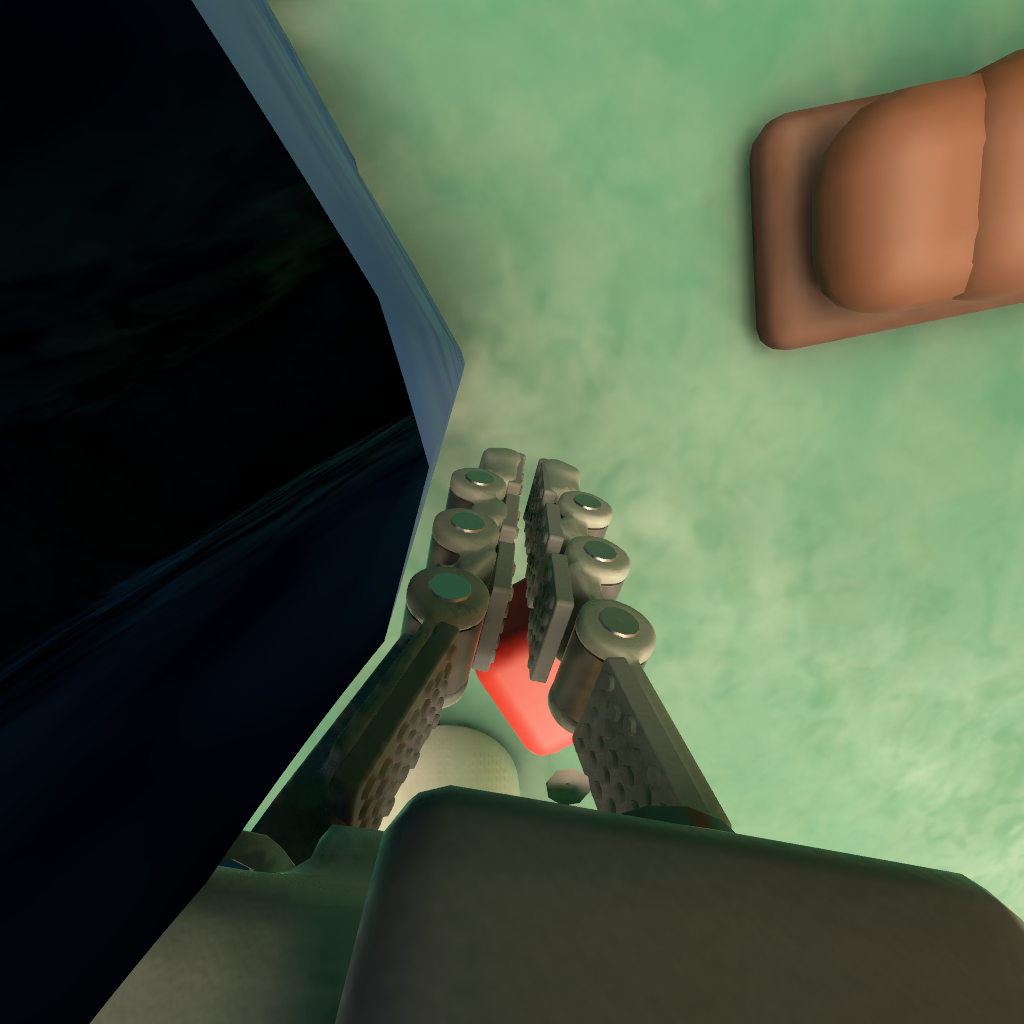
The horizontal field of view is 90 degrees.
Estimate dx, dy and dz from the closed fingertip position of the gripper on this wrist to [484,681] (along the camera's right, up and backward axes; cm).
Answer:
(-1.1, -4.9, 0.3)

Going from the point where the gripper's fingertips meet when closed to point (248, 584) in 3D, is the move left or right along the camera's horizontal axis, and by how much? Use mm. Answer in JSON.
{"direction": "left", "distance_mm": 31}

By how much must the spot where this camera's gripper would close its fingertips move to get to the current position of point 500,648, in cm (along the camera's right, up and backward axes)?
(-0.7, -3.9, 0.4)

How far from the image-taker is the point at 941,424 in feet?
0.909

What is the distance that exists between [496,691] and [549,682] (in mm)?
15

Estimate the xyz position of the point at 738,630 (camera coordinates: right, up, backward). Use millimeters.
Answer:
(135, -71, -305)

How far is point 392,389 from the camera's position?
0.248 metres

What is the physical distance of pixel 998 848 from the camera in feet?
1.245

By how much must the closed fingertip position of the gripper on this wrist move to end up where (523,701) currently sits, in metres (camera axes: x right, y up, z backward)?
(0.000, -0.055, 0.003)

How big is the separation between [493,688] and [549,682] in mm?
16

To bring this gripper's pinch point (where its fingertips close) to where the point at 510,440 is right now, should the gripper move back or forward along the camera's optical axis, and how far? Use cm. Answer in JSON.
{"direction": "forward", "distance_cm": 11.1}

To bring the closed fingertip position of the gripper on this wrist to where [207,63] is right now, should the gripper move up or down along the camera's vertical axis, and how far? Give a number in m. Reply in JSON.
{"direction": "up", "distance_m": 0.075}

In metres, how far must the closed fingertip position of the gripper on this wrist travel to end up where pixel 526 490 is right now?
0.120

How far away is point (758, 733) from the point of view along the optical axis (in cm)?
32.9

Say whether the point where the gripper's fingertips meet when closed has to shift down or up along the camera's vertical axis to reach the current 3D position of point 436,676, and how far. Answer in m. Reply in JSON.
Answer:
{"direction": "down", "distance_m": 0.026}

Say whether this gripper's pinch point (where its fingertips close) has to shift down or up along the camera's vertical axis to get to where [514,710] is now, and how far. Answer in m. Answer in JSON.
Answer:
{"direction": "down", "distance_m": 0.058}

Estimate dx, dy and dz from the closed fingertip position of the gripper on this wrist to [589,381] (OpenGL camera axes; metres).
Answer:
(0.035, 0.065, -0.105)

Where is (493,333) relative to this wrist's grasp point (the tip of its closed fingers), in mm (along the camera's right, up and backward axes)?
(-12, 85, -95)

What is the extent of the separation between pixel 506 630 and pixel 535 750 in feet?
0.126

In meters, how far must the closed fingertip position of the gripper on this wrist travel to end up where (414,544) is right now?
0.136
